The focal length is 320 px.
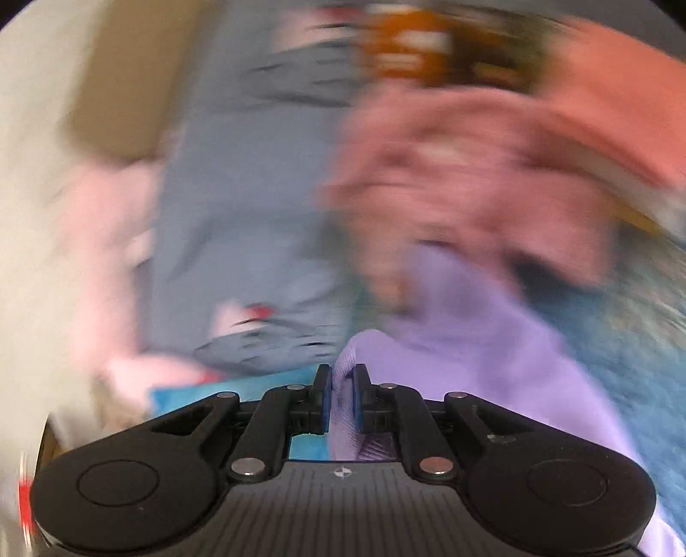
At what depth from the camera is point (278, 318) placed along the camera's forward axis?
0.72m

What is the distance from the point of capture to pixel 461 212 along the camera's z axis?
12.86 inches

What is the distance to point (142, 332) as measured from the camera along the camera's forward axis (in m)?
0.73

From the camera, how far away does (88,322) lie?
640 millimetres

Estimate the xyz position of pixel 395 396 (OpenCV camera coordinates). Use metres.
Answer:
(0.015, 0.028, 0.089)

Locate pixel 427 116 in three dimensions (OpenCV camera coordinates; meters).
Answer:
(0.099, -0.214, 0.321)

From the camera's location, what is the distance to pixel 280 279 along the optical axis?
678 millimetres

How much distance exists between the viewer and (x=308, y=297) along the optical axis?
0.69m

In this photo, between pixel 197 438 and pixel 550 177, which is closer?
pixel 197 438

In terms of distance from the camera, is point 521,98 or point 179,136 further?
point 179,136

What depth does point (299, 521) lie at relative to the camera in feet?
0.14

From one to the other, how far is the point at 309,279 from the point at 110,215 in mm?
483

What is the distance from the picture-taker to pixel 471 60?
0.32 m

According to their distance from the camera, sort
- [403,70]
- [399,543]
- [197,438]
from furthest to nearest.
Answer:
[403,70] > [197,438] > [399,543]

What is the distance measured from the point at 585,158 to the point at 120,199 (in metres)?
0.79

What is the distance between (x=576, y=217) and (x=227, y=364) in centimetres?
79.7

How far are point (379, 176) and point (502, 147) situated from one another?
0.16m

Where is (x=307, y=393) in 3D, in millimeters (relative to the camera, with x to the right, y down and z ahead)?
(-11, 29, 97)

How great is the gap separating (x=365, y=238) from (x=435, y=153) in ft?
0.48

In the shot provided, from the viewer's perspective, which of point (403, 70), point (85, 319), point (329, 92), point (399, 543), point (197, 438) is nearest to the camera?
point (399, 543)

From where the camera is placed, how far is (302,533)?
41 mm

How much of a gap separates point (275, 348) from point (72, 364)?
0.64 m

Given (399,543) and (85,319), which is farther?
(85,319)
